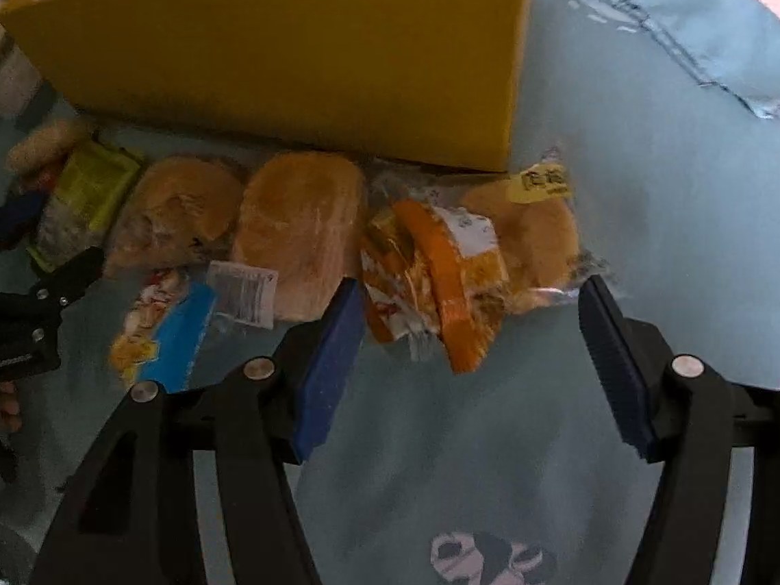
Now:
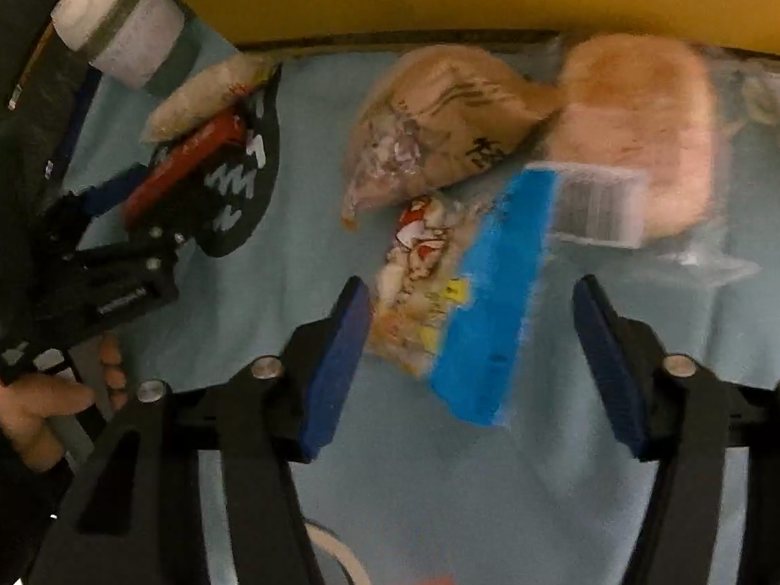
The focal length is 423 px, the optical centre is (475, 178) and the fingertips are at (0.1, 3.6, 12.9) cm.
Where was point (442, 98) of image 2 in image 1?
[167, 204]
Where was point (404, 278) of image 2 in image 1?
[138, 325]
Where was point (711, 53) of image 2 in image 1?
[370, 160]
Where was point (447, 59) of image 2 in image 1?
[173, 175]
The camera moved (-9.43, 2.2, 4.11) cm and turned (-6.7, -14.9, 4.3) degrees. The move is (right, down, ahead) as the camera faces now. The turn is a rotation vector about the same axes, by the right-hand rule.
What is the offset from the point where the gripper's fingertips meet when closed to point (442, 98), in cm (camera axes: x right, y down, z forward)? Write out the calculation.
Match in image 1: (167, 204)
Lens distortion: too large to triangulate
Estimated depth: about 13.8 cm
Right of the camera = (x - centre x) * depth / focal length = (442 - 475) * 13.8 / 423 = -1.1 cm
Down from the camera = (y - centre y) * depth / focal length = (98 - 178) * 13.8 / 423 = -2.6 cm
From the fingertips = (right, down, depth) - fingertips = (-1.1, -2.6, 13.8) - (0.1, 3.6, 12.9) = (-1.2, -6.2, 0.9) cm
Would closing now pinch that exact spot? no
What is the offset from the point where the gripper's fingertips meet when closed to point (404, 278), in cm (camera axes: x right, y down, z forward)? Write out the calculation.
Match in image 1: (138, 325)
Lens distortion: too large to triangulate
Estimated depth: about 14.0 cm
Right of the camera = (x - centre x) * depth / focal length = (404 - 475) * 14.0 / 423 = -2.3 cm
Down from the camera = (y - centre y) * depth / focal length = (278 - 178) * 14.0 / 423 = 3.3 cm
From the fingertips = (right, down, depth) - fingertips = (-2.3, 3.3, 14.0) - (0.1, 3.6, 12.9) = (-2.4, -0.3, 1.1) cm
Would closing now pinch that exact spot? maybe
